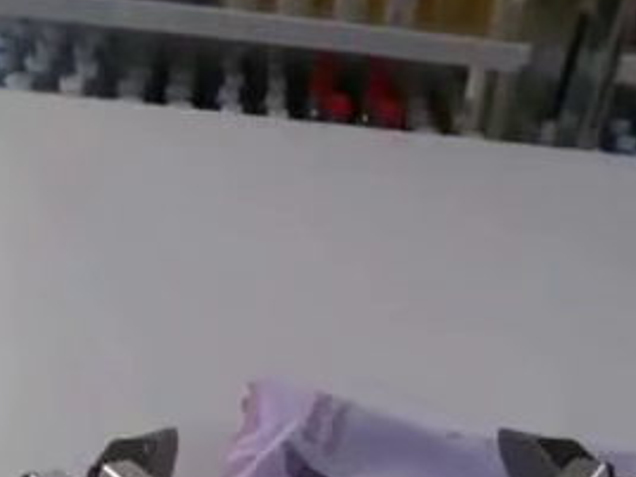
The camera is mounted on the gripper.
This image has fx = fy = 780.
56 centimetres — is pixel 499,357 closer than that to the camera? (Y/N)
Y
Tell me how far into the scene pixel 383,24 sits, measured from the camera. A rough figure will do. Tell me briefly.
About 106 centimetres.
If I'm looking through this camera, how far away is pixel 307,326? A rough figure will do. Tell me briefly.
Its depth is about 38 centimetres.
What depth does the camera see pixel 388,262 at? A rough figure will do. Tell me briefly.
Roughly 44 centimetres from the viewpoint.
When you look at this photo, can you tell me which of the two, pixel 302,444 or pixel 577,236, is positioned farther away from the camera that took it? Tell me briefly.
I think pixel 577,236.
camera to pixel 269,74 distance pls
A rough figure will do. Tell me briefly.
Approximately 125 centimetres.
